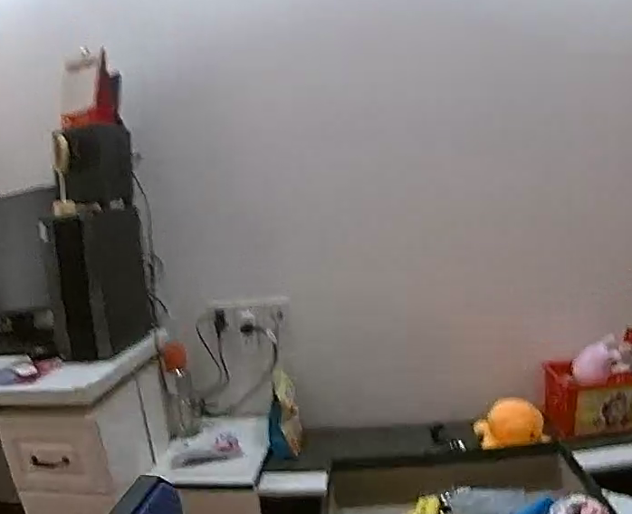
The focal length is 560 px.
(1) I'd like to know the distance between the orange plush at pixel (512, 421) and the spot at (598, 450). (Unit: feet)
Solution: 0.8
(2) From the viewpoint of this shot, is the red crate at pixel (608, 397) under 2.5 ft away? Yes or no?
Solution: no
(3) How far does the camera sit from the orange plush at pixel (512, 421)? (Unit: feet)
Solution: 4.1
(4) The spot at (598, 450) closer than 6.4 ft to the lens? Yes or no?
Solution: yes
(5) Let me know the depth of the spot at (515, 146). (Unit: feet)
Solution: 4.8
